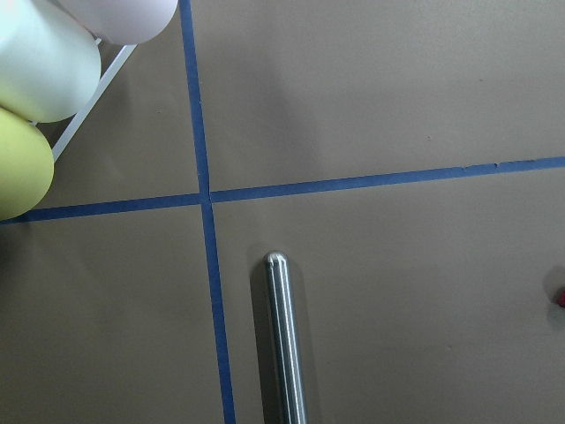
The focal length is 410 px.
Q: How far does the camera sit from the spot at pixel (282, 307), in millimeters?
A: 350mm.
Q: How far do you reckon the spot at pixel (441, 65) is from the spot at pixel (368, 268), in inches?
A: 7.7in.
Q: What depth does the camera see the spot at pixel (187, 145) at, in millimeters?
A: 361mm.
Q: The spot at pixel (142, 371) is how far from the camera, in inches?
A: 14.2in.
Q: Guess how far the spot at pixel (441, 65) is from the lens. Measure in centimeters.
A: 37.1cm.
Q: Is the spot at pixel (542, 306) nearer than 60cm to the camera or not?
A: Yes.
